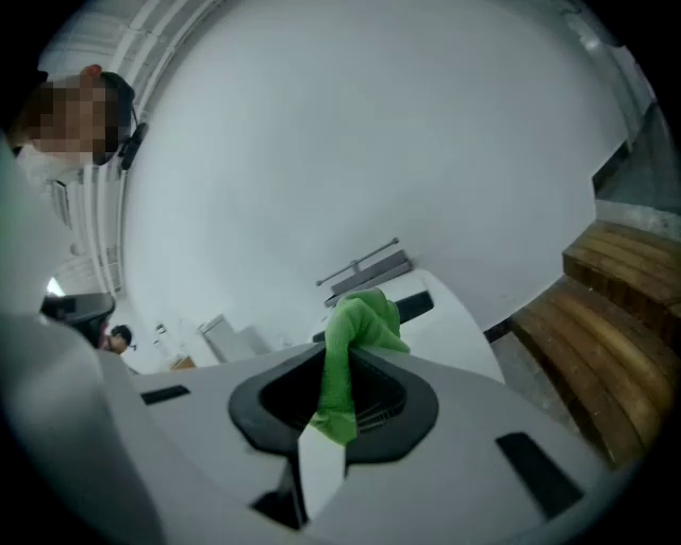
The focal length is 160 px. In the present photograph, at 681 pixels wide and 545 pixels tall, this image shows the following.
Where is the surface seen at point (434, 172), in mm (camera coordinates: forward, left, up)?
(378, -270, 266)

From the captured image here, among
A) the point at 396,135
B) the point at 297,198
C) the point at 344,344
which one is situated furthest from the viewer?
the point at 297,198

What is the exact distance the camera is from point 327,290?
57.9 centimetres

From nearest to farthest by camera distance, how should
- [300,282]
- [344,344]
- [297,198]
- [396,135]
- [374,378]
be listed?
1. [374,378]
2. [344,344]
3. [396,135]
4. [297,198]
5. [300,282]

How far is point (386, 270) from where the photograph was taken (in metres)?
0.443

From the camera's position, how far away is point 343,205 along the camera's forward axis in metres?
0.473

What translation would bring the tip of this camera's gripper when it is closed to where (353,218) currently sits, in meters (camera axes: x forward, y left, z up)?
(0.371, -0.051, 0.200)

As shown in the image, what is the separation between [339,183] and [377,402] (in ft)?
1.646

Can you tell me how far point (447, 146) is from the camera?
1.119ft

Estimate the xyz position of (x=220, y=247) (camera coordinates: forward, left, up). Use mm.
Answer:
(644, 549, 90)

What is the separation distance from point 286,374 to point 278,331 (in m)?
0.743

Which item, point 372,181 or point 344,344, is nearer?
point 344,344

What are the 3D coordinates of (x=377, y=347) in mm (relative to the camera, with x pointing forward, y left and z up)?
(100, -26, -54)

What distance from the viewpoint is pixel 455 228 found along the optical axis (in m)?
0.411

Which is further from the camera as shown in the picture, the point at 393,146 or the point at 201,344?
the point at 201,344

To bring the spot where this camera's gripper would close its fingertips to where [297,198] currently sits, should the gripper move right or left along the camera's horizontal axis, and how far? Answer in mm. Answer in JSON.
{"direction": "left", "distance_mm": 131}

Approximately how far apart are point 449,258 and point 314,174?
498 mm

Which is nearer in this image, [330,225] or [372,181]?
[372,181]

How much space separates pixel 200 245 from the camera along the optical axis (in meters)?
0.678

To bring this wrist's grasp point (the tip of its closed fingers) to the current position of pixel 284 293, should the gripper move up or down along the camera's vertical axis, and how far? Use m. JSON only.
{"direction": "down", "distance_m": 0.054}

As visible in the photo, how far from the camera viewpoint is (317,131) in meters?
0.411

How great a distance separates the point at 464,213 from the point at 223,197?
34.78 inches

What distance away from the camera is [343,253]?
522 mm

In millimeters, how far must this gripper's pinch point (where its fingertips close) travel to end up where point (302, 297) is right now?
530

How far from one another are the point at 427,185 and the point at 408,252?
0.206 m

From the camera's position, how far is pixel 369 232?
1.576 feet

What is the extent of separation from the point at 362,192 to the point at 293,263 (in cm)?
34.2
